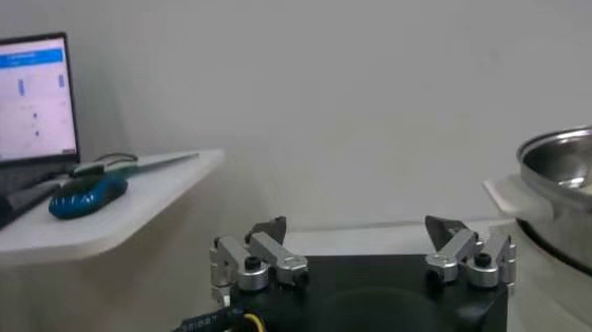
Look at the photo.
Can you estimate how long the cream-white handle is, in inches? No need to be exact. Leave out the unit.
3
